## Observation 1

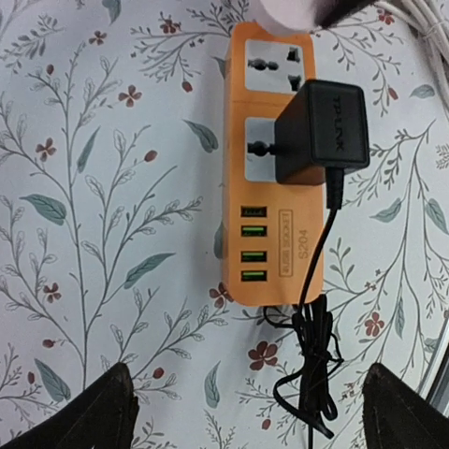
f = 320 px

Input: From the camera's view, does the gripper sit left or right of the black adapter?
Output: Left
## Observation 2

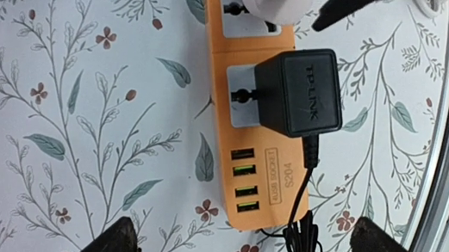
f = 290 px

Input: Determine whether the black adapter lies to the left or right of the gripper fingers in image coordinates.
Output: Right
